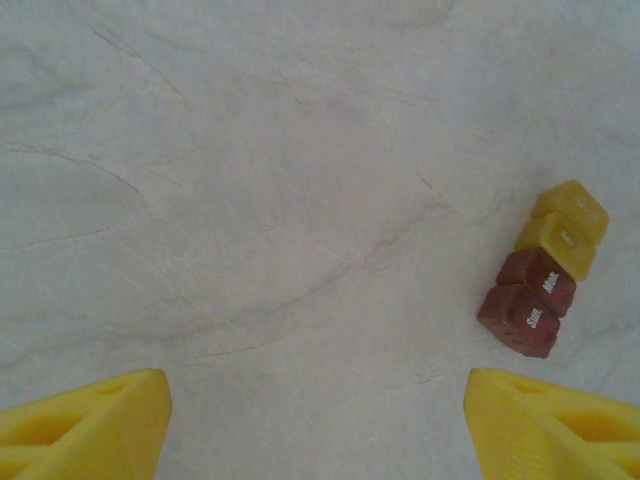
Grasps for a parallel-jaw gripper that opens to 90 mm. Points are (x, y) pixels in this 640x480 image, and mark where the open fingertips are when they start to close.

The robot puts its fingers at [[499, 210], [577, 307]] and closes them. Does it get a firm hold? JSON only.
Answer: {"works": true}

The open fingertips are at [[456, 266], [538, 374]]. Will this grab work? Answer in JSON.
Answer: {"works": false, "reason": "off_balance"}

